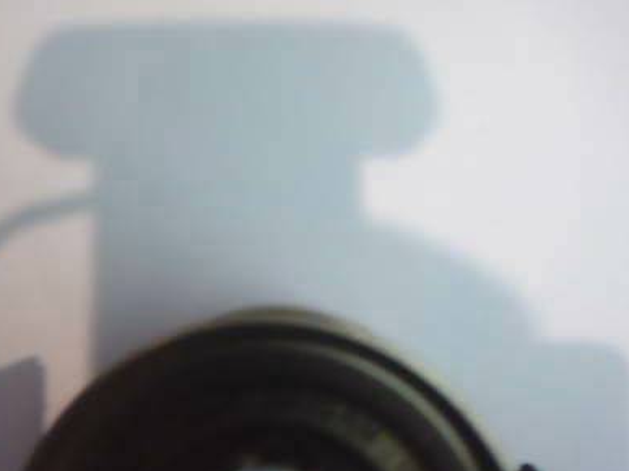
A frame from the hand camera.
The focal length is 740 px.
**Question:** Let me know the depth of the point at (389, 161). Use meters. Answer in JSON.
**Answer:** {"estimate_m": 0.153}

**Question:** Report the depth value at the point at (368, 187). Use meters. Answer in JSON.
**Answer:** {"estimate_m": 0.153}

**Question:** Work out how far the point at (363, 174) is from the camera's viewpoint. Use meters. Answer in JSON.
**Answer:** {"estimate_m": 0.153}

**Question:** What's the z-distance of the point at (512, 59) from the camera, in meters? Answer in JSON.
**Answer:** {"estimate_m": 0.156}

